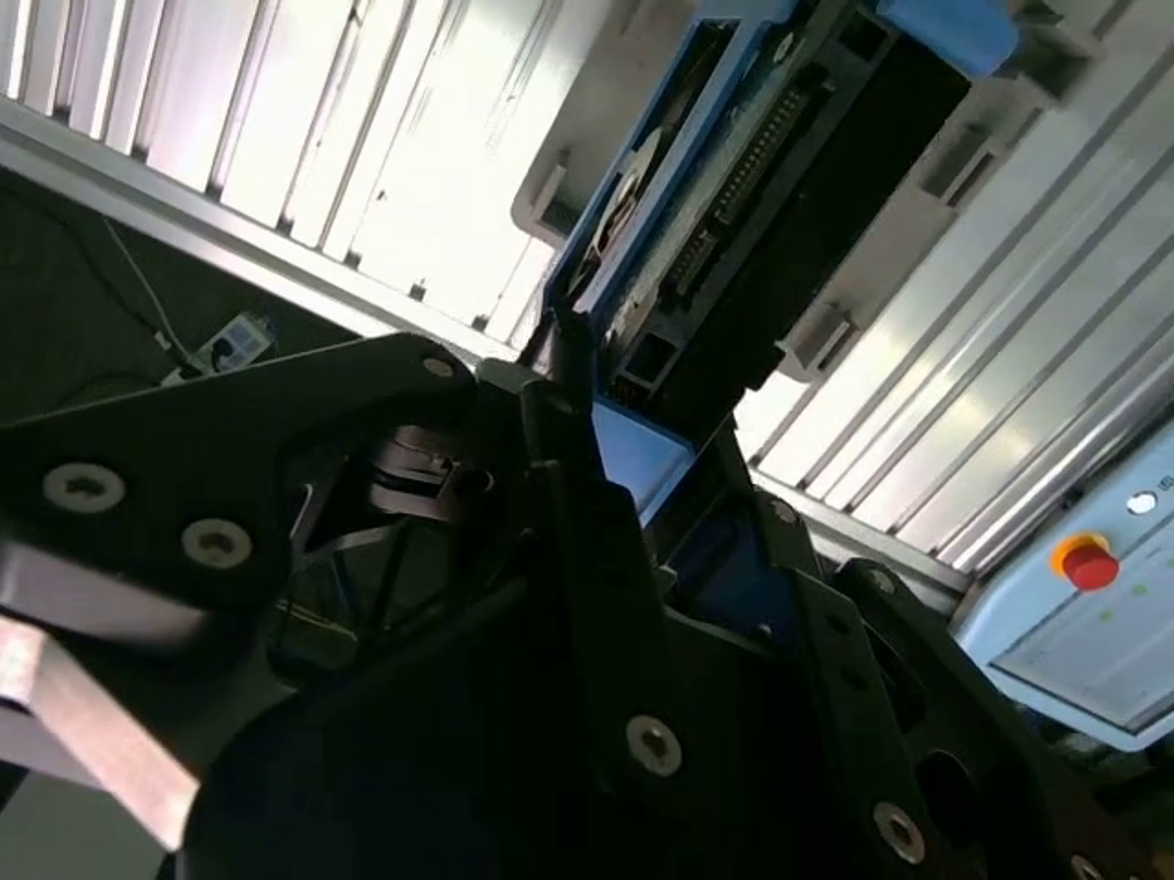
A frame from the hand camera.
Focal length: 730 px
Locate a red stop button with one point.
1085,558
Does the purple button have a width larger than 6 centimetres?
No purple button visible
